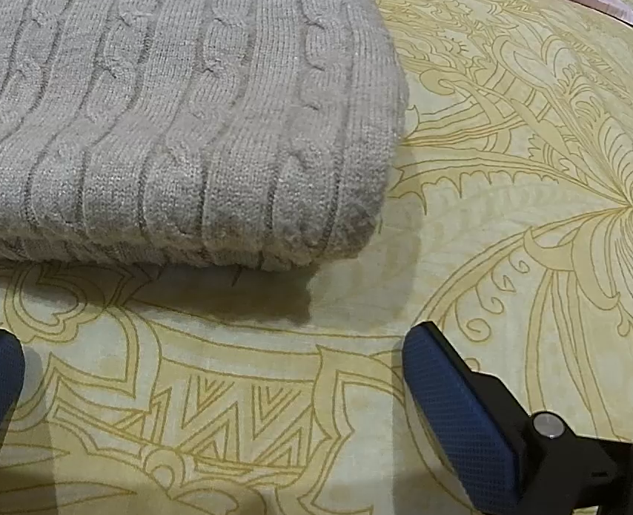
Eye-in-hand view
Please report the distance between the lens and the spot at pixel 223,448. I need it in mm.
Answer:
Approximately 100 millimeters
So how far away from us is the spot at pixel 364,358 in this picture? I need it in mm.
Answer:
Approximately 118 millimeters
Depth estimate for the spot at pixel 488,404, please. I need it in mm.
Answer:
Approximately 84 millimeters
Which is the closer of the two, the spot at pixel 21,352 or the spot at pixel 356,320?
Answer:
The spot at pixel 21,352
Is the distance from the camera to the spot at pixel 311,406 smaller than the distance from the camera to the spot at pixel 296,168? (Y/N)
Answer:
N
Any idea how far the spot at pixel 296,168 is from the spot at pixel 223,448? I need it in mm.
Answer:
Approximately 66 millimeters
